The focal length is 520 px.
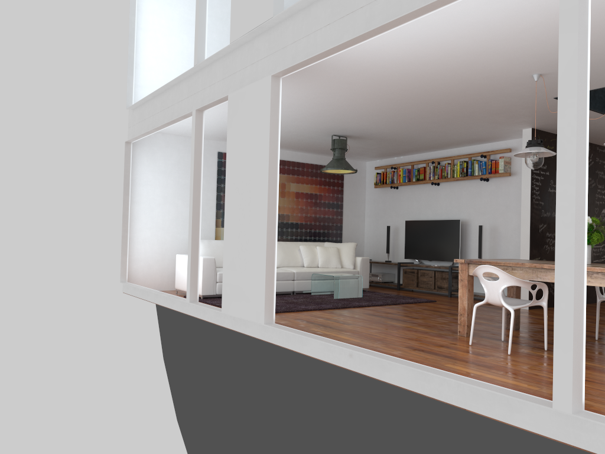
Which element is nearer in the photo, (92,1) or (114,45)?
(92,1)

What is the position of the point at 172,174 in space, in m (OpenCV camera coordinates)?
(-2.10, -0.85, 8.43)

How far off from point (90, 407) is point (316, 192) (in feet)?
17.5

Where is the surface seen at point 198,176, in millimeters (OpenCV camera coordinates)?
(-1136, -550, 5706)

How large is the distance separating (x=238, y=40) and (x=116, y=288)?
5.70 metres

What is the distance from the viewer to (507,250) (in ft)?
26.6

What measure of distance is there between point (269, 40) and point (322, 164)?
558 centimetres

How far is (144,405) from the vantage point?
329 inches

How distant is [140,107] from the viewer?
755 cm

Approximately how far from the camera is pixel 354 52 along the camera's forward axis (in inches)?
178

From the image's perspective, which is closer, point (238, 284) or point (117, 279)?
point (238, 284)

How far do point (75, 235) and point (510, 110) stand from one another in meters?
7.02

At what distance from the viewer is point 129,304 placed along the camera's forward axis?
30.1 feet

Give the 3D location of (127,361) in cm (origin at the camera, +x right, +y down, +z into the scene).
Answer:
(-290, 223, 868)

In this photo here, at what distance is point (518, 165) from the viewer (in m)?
8.00

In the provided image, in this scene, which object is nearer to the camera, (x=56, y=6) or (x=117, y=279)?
(x=56, y=6)

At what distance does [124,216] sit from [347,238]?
4511 mm

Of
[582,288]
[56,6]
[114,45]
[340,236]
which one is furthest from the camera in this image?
[340,236]

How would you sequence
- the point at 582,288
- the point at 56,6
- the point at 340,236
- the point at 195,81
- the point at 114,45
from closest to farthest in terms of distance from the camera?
the point at 582,288 → the point at 195,81 → the point at 56,6 → the point at 114,45 → the point at 340,236

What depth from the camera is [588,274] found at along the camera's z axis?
4.08m

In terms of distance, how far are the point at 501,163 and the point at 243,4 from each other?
4.90 metres

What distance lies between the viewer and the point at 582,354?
2.31 meters

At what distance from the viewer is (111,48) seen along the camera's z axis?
29.5 feet
